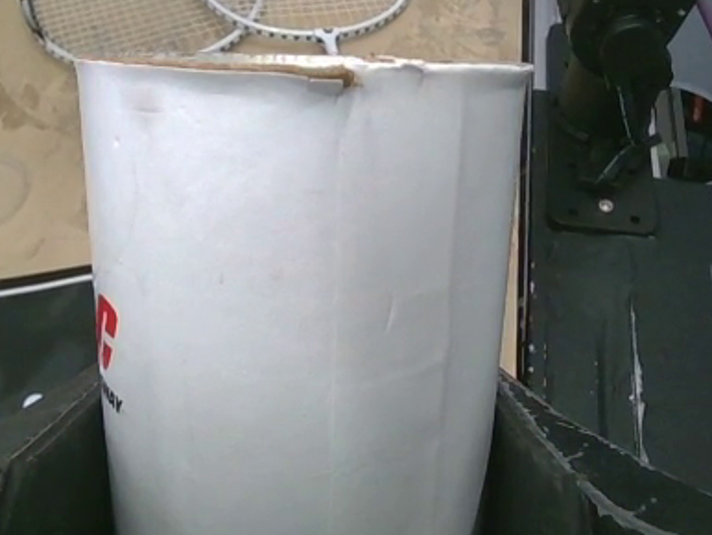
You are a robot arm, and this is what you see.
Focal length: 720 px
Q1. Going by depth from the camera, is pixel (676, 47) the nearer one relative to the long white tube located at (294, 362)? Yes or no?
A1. No.

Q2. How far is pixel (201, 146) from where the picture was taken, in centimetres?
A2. 7.8 centimetres.

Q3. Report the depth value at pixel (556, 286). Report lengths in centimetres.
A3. 45.1 centimetres.

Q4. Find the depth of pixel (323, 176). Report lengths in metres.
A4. 0.077 metres.

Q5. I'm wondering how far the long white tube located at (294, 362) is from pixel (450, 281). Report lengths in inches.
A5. 0.8 inches.

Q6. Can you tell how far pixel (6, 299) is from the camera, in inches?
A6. 16.5 inches.

